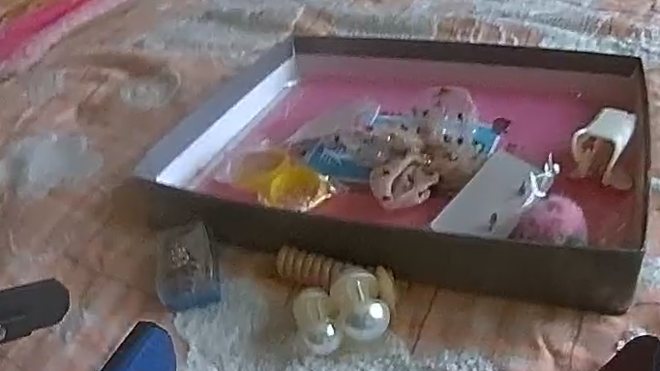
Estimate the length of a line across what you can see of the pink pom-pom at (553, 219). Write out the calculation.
Physical size ≈ 3.3 cm
Edges: (521, 219), (585, 219)
Size in the image = 585 − 521 = 64 px
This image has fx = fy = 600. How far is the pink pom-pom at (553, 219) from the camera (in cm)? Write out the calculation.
Distance from the camera = focal length × physical size / size in the image = 600 × 3.3 / 64 = 30.9 cm
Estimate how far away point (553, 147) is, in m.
0.39
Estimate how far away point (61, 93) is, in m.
0.56
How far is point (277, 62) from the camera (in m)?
0.49
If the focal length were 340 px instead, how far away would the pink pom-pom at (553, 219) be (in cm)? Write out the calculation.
Distance from the camera = focal length × physical size / size in the image = 340 × 3.3 / 64 = 17.5 cm
